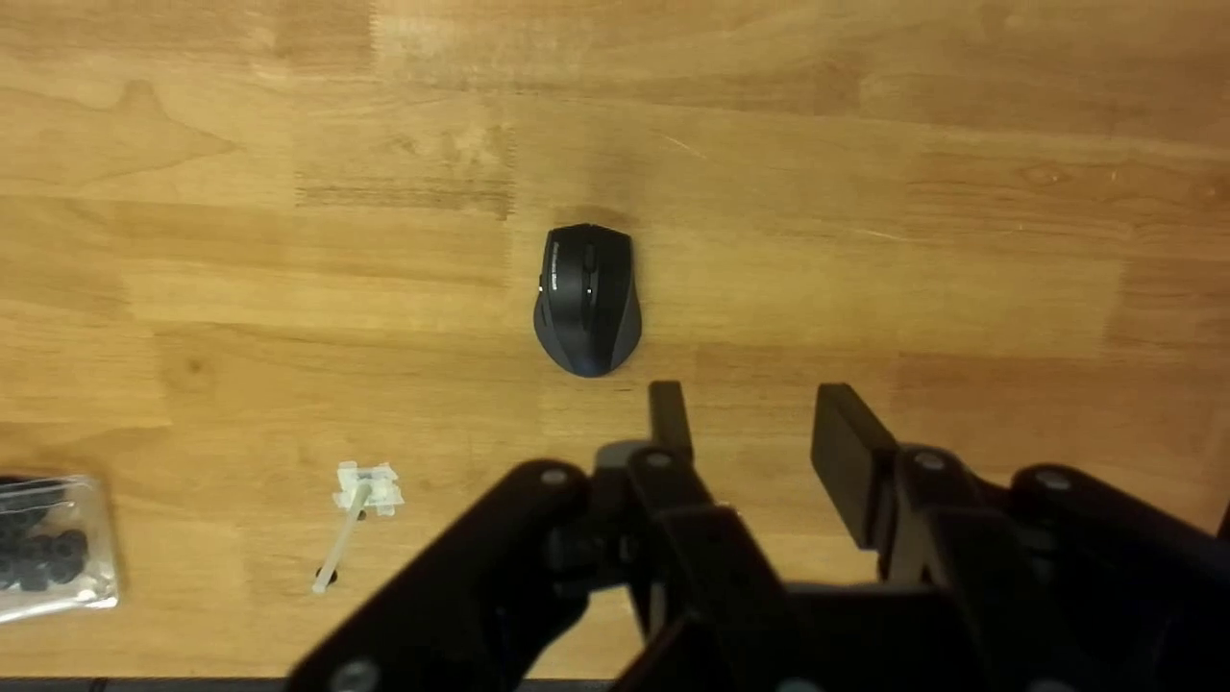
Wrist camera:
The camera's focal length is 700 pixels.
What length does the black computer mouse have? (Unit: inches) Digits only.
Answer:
4
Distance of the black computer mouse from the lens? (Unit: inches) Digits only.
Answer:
18
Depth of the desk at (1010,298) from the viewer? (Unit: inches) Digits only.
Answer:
19
